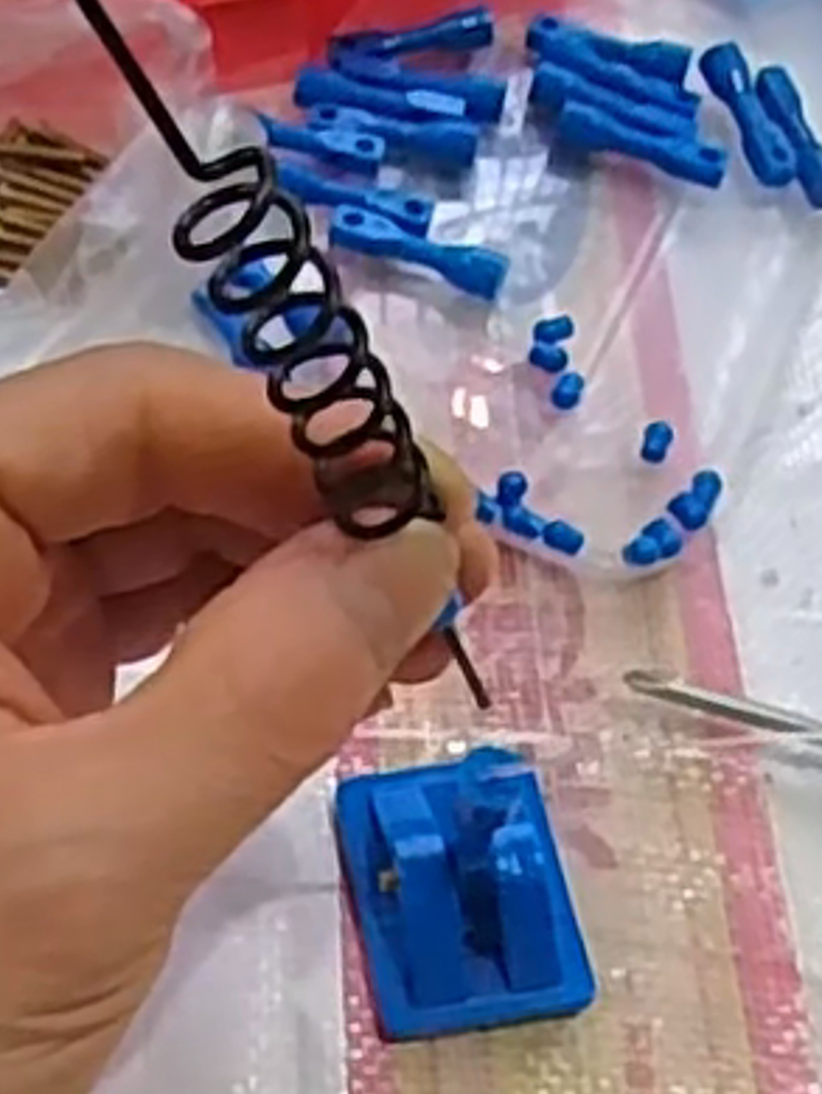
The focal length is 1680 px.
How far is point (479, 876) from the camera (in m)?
0.26
